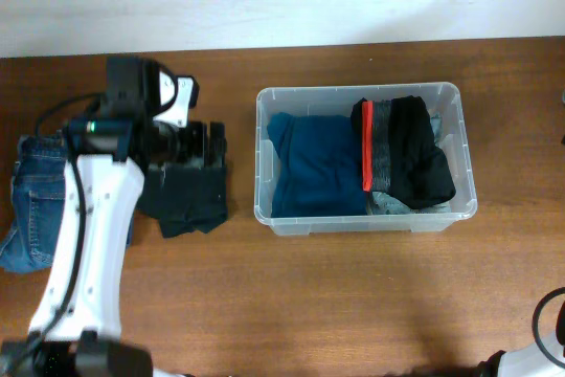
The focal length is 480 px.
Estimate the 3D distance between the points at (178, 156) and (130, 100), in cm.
12.0
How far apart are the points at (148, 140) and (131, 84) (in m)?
0.08
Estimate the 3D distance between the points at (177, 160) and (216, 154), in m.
0.06
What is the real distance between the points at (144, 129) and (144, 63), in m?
0.11
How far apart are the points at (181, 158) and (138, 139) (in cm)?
16.3
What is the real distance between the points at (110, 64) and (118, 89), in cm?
3.0
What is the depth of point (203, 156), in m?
0.66
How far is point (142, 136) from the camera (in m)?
0.50
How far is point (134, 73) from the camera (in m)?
0.54
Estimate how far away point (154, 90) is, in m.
0.57
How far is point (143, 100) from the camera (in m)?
0.54
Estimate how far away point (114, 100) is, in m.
0.54
